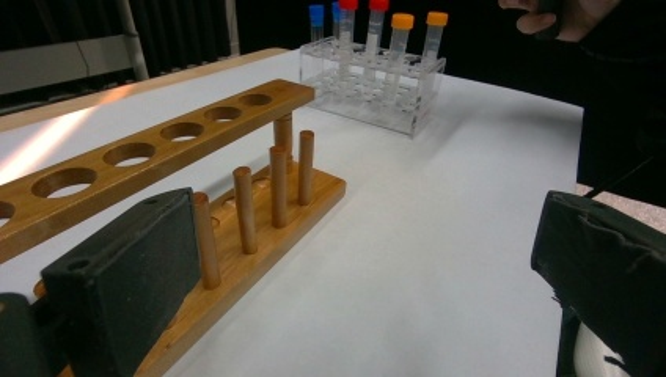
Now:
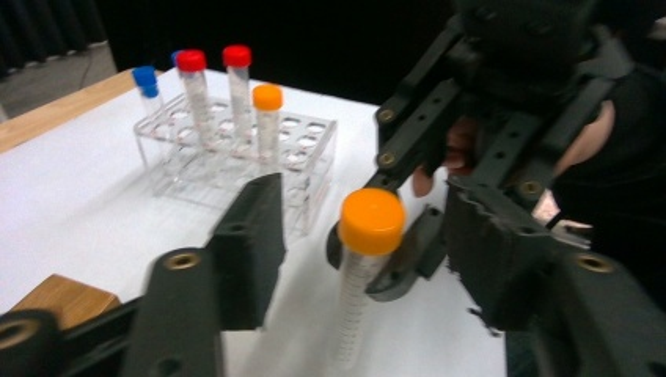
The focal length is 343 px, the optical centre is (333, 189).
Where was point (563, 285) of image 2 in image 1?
on the gripper
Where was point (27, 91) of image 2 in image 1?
hidden
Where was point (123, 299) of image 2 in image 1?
hidden
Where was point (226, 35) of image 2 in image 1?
hidden
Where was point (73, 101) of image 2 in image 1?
[234, 61]
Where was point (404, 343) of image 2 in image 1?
[486, 199]
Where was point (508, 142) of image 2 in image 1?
out of view
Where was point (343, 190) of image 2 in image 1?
[441, 122]
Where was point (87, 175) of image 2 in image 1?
hidden
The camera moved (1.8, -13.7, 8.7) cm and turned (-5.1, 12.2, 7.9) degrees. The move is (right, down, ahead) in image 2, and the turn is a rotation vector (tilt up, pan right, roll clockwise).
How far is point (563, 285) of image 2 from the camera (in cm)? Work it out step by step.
In image 1: it moves with the camera, so can't triangulate
Depth by eye ≈ 6.2 cm
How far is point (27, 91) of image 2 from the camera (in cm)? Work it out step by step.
In image 1: hidden, so can't triangulate
Depth by eye ≈ 169.6 cm
